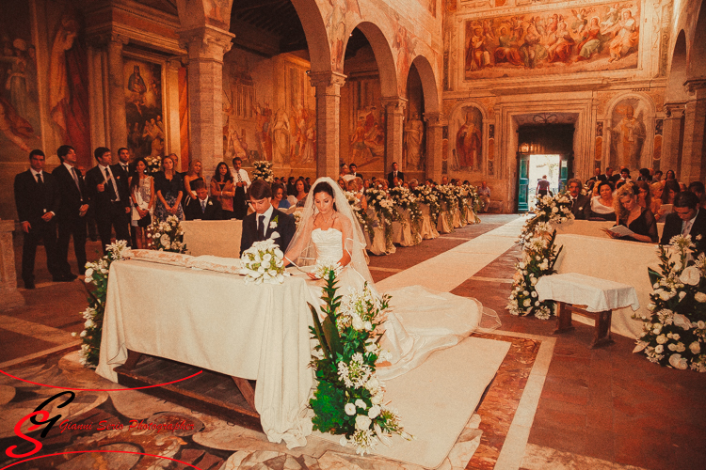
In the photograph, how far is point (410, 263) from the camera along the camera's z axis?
30.0 ft

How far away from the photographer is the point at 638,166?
1873cm

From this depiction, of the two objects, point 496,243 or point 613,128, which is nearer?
point 496,243

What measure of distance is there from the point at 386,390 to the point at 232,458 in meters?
1.26

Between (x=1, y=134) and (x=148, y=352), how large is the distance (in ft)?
33.4

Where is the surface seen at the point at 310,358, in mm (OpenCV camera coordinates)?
(-289, 835, 3148)

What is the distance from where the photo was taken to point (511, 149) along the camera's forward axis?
2114 cm

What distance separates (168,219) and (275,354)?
342 cm

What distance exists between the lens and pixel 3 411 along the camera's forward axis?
3.30m

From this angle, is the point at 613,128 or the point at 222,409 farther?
the point at 613,128

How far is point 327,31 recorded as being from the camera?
11805 millimetres

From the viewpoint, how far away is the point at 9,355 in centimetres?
427

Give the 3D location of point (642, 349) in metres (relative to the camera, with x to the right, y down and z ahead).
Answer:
(2.75, 1.09, 4.44)

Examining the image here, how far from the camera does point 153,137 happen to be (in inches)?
565

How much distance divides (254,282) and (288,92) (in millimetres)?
17837

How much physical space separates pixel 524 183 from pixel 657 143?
18.0 feet

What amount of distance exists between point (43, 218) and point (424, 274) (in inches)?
234

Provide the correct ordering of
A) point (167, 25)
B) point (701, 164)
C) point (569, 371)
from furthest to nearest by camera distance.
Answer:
point (167, 25) > point (701, 164) > point (569, 371)

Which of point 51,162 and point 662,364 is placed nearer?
point 662,364

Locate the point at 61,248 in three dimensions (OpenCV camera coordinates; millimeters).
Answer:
(-4553, 213, 7293)

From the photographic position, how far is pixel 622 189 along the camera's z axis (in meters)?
5.59

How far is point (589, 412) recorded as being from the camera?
328 centimetres

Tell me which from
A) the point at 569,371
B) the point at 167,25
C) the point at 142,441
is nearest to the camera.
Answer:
the point at 142,441
